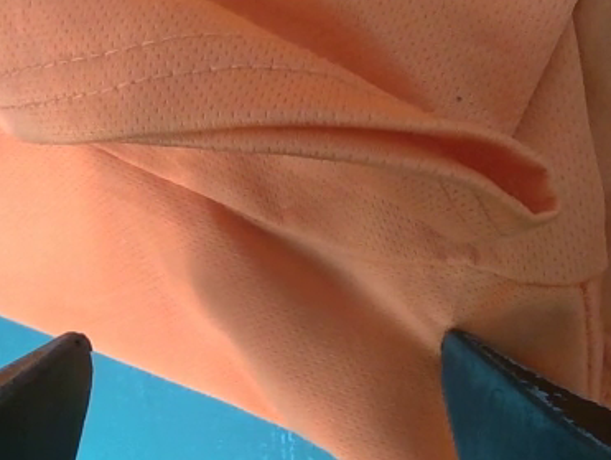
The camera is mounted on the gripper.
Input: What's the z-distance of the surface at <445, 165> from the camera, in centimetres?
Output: 11.2 centimetres
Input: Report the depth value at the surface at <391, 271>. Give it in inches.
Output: 5.2 inches
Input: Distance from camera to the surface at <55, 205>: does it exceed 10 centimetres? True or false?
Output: true
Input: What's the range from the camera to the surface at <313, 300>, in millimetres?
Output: 144 millimetres
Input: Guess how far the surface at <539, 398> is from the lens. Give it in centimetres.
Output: 10.2 centimetres
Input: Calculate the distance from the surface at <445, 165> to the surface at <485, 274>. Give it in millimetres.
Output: 25 millimetres
